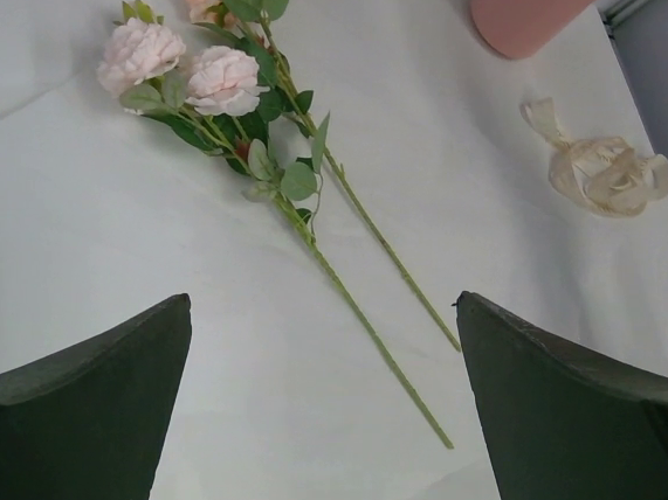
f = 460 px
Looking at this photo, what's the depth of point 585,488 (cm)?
7.8 centimeters
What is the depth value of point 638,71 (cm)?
80.9 centimeters
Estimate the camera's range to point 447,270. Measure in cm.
47.2 centimeters
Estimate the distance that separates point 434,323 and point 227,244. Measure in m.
0.212 meters
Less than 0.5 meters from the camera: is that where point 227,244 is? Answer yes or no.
yes
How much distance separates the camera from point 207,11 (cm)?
41.5 centimeters
